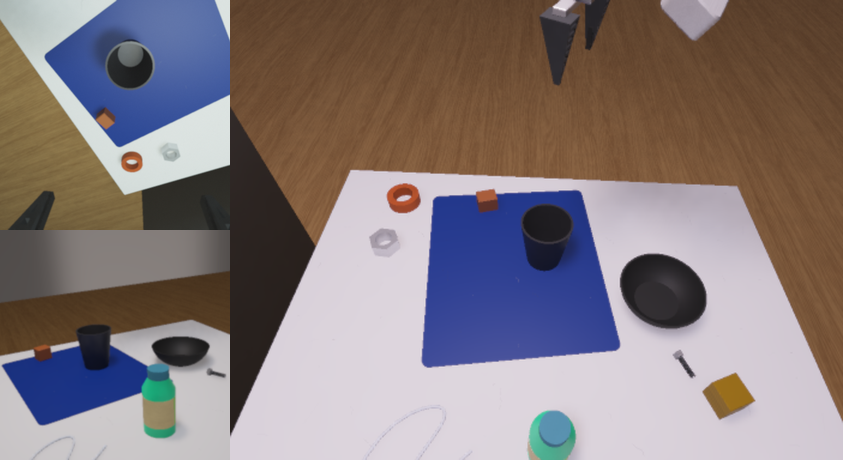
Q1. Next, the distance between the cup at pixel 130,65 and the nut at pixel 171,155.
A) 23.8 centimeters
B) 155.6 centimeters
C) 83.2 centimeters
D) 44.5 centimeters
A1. A

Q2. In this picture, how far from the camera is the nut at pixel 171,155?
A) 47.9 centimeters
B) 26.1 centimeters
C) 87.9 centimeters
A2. A

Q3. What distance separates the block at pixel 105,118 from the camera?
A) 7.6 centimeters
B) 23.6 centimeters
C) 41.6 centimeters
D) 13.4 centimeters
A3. C

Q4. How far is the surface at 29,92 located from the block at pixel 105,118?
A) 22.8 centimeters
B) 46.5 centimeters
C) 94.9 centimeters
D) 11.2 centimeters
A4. C

